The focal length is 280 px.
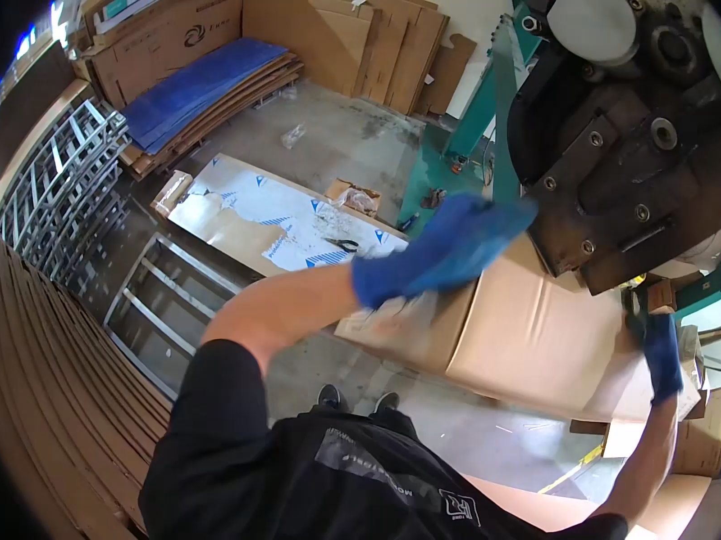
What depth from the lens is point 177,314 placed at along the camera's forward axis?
1135 millimetres

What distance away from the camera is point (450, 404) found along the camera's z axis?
1.25 metres

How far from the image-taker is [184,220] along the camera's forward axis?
1237 millimetres

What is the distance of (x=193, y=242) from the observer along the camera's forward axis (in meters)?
1.35

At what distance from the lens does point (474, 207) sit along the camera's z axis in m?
0.20

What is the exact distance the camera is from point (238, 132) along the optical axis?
5.597 ft

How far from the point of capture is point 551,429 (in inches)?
49.20

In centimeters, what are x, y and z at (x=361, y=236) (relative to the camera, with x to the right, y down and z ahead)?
(0.2, -15.8, 129.2)

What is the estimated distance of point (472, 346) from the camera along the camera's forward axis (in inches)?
7.59

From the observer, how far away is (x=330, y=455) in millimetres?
210

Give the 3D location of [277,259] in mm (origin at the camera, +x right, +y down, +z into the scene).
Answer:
(-375, -49, 1219)

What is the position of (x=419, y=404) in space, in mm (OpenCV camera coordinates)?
(282, 664, 1231)

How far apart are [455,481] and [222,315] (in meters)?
0.34
